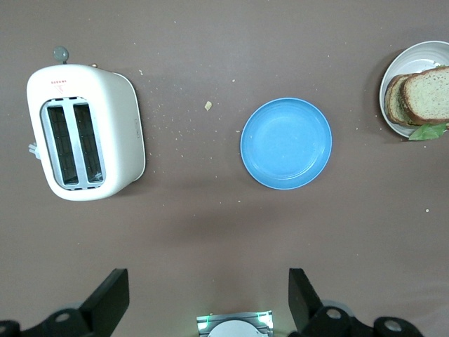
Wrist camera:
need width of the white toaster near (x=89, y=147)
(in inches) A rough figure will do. My estimate is 7 in.
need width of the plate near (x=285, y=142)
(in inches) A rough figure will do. My estimate is 8 in.
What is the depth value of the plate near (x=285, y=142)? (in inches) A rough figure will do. 24 in, roughly.
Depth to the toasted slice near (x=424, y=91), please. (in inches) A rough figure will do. I'd say 21 in.
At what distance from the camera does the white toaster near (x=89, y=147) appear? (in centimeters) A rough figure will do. About 47 cm.
